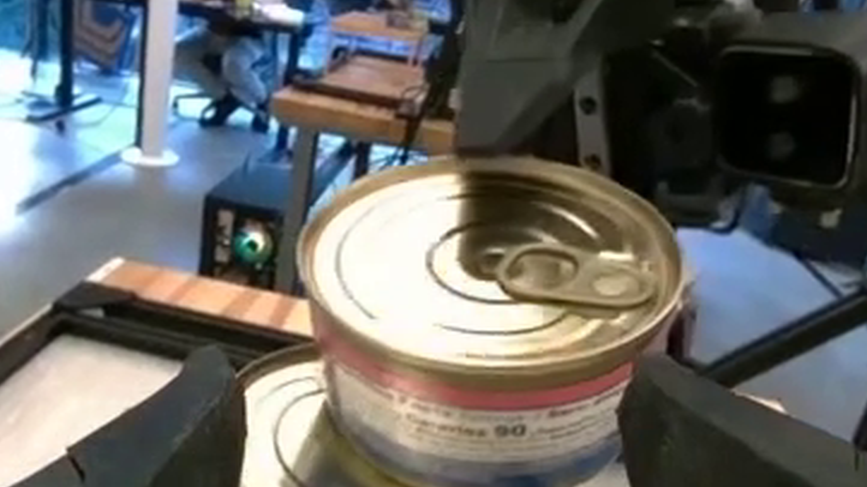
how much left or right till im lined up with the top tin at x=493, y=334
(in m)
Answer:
Approximately 0.014 m to the right.
